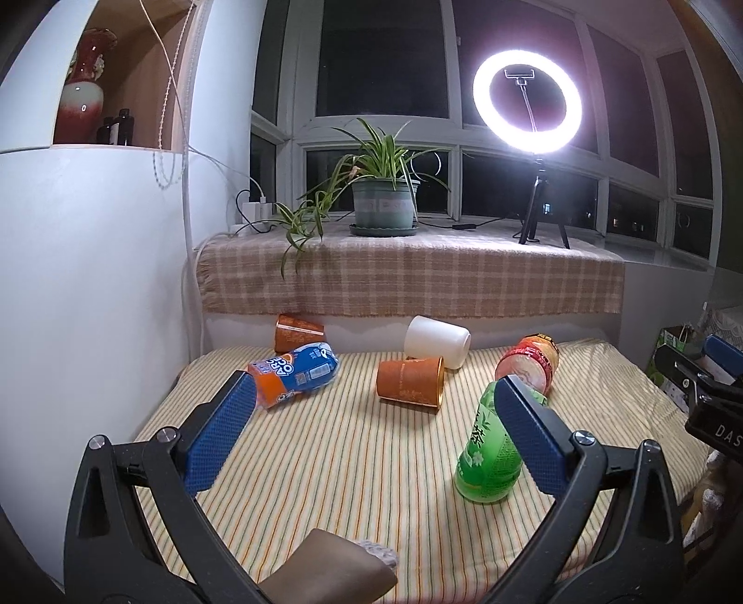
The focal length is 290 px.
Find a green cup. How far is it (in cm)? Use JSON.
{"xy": [487, 455], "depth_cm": 20.3}
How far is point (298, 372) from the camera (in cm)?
36.4
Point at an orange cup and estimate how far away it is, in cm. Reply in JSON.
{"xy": [408, 383], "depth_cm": 34.8}
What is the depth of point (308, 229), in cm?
45.0
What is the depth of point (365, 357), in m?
0.49
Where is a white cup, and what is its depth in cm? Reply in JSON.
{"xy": [436, 341], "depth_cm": 43.8}
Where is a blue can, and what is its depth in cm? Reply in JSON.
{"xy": [292, 374], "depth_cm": 35.9}
